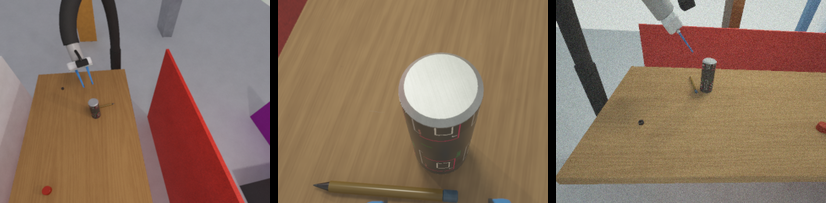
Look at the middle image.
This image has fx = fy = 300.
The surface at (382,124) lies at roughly 12.7 inches from the camera.
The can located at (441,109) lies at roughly 7.0 inches from the camera.
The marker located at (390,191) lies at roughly 11.1 inches from the camera.
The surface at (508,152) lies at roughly 11.8 inches from the camera.
